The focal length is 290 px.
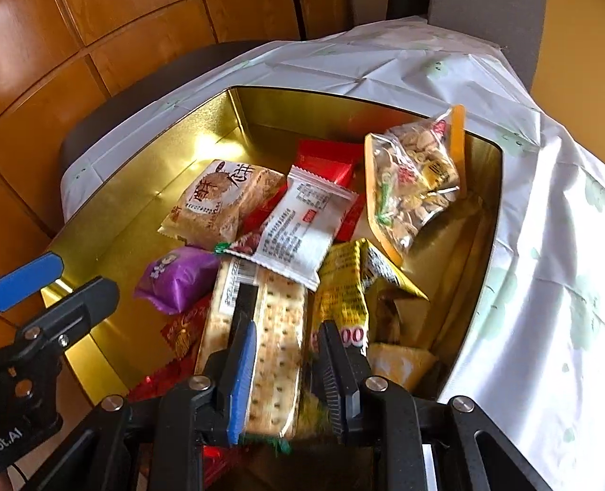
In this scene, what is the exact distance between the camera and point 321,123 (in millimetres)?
259

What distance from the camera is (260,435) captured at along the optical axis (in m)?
0.103

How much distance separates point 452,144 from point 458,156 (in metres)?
0.014

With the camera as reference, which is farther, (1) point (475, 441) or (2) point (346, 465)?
(2) point (346, 465)

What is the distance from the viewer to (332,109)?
241mm

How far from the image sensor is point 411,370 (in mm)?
107

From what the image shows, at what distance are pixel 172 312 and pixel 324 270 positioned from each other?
0.283 feet

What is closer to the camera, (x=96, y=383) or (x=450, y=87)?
(x=96, y=383)

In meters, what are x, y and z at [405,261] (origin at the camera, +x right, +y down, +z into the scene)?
(0.068, 0.010, 0.183)

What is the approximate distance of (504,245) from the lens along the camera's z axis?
0.177 meters

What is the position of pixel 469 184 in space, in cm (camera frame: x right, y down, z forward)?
(13.3, -4.9, 20.0)

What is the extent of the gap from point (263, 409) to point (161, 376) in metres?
0.072

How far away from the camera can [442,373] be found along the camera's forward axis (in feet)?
0.322

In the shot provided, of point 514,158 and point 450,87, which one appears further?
point 450,87

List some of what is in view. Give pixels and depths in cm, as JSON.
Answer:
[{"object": "gold tin tray", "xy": [136, 185], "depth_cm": 23.8}, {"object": "white packet", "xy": [302, 224], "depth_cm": 16.2}, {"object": "yellow bag", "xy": [344, 290], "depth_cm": 13.4}, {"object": "nut bag", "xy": [414, 182], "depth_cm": 14.7}, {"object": "cracker pack", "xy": [272, 338], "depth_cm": 13.0}, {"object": "purple pack", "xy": [173, 275], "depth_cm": 15.8}]

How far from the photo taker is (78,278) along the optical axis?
211mm

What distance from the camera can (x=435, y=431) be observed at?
0.063m

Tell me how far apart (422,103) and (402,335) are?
274mm
